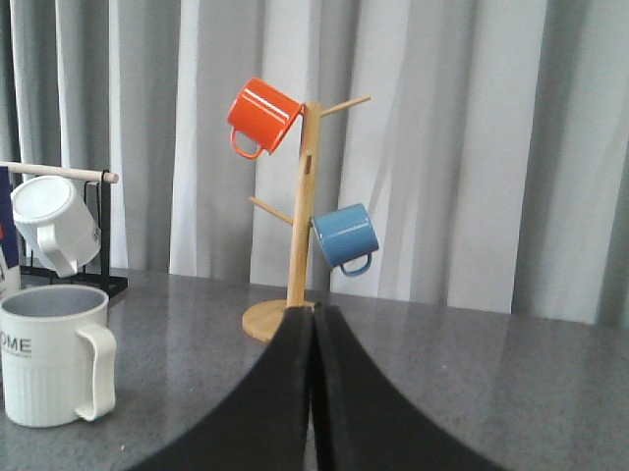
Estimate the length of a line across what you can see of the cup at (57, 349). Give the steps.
Real size ≈ 12.0 cm
Endpoints: (54, 285), (62, 423)
Apparent size = sqrt((62 - 54)^2 + (423 - 285)^2) = 138 px
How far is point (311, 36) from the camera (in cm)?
71.0
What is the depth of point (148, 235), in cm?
82.8
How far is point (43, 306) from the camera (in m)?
0.439
